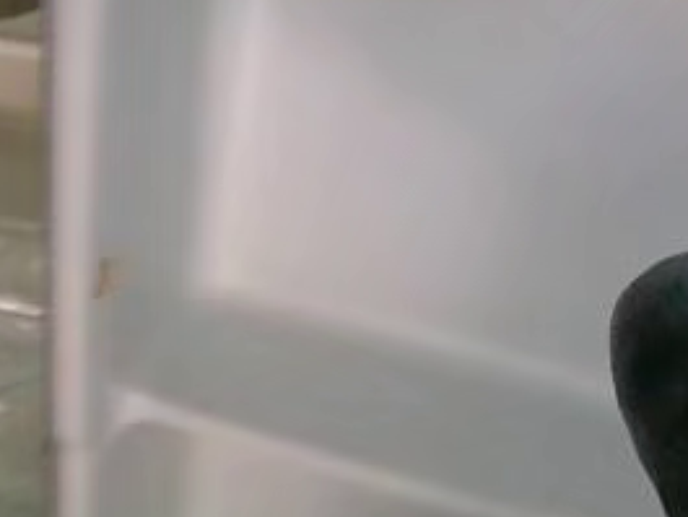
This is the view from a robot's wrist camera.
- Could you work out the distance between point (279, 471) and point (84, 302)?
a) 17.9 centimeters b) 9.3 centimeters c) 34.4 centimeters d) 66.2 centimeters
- b
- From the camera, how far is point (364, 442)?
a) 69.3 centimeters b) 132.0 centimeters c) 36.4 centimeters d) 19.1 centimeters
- c
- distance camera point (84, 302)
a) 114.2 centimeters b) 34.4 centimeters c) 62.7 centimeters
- b
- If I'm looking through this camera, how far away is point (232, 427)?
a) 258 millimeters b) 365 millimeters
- b
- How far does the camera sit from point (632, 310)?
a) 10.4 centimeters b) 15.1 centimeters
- a
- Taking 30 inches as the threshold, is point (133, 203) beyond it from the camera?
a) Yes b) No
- b
